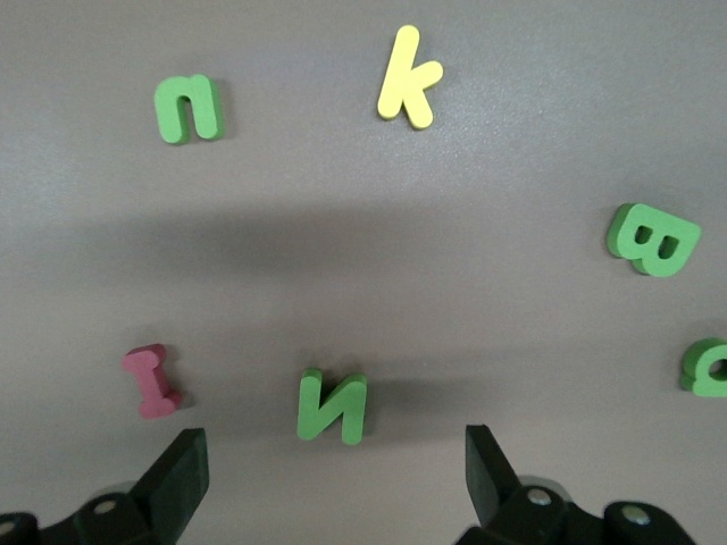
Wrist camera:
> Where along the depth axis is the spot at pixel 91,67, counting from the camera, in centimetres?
17
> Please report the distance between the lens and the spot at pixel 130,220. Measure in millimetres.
187
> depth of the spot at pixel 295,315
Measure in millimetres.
194
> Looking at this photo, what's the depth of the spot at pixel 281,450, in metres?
0.21
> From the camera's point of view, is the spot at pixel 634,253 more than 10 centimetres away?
Yes.
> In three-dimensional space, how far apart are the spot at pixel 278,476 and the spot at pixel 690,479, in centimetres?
20
